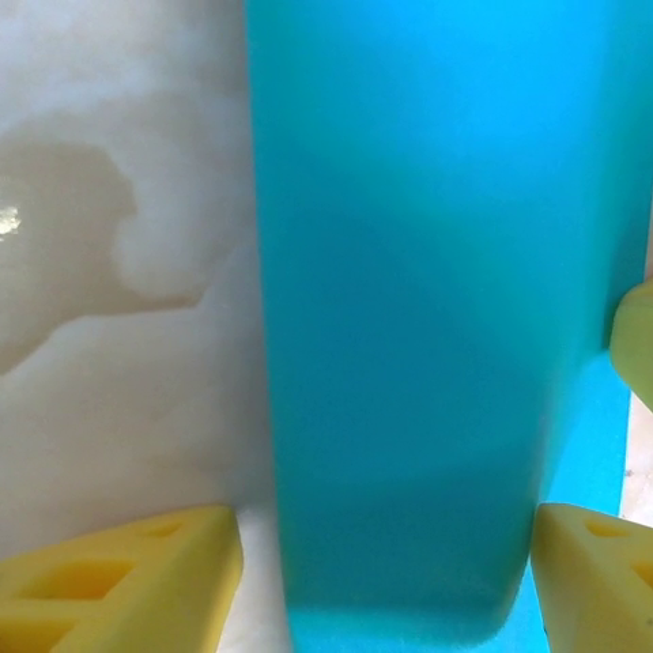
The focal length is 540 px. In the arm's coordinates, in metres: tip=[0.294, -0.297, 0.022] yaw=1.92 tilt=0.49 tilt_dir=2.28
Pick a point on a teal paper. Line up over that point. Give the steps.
Teal paper: pixel (457, 150)
Spot straight below the gripper: (382, 526)
Gap right in the picture ~ 0.006 m
Gap up in the picture ~ 0.063 m
Picture right, in the arm's axes = (cos(yaw), sin(yaw)) = (cos(1.92), sin(1.92)) = (-0.342, 0.940)
Picture up, in the arm's axes = (-sin(yaw), cos(yaw)) = (-0.940, -0.342)
Move = gap right * picture right + gap up * picture up = 0.006 * (-0.342, 0.940) + 0.063 * (-0.940, -0.342) = (-0.061, -0.016) m
Target = tip + move = (0.294, -0.297) + (-0.061, -0.016) = (0.233, -0.313) m
Distance to move = sqrt((-0.061)**2 + (-0.016)**2) = 0.063 m
Lined up to begin with (within 0.02 m)? 0.063 >= 0.02, so no
